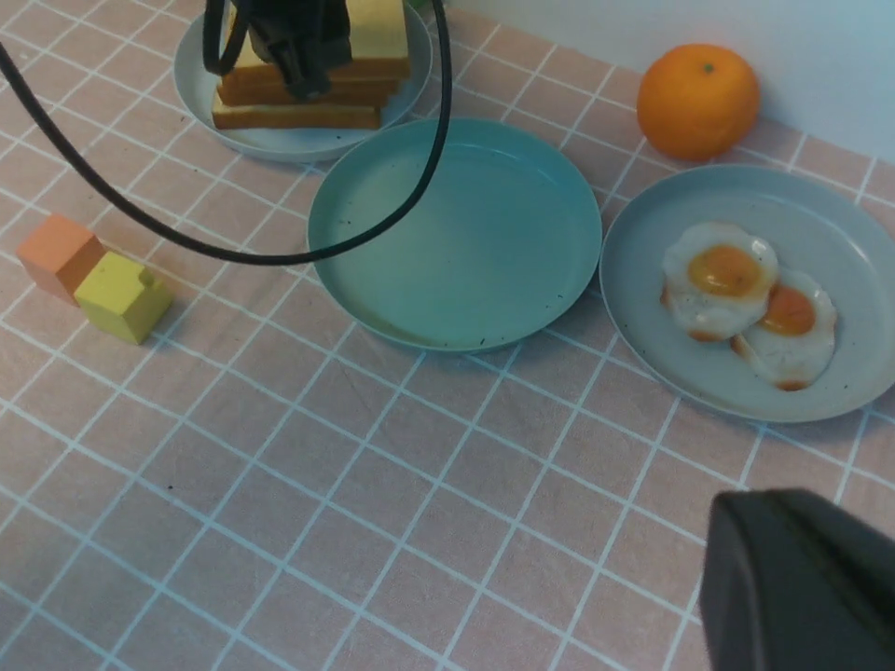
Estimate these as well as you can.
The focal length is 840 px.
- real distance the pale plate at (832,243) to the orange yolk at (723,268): 8.1 centimeters
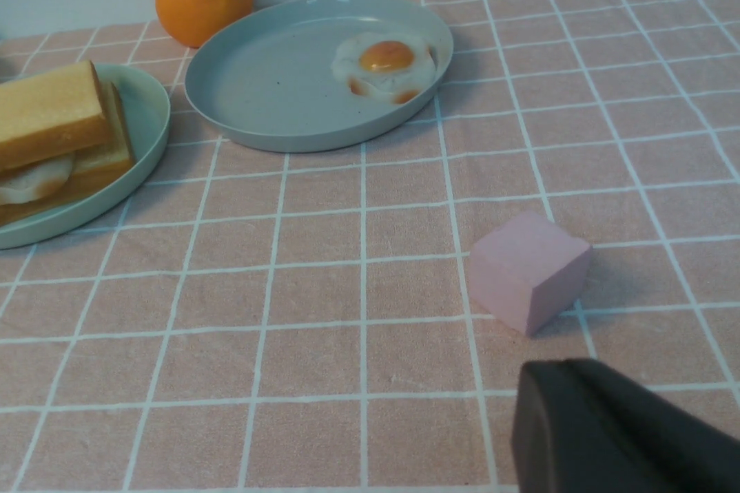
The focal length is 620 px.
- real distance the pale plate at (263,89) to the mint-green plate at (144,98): 8.5 centimeters
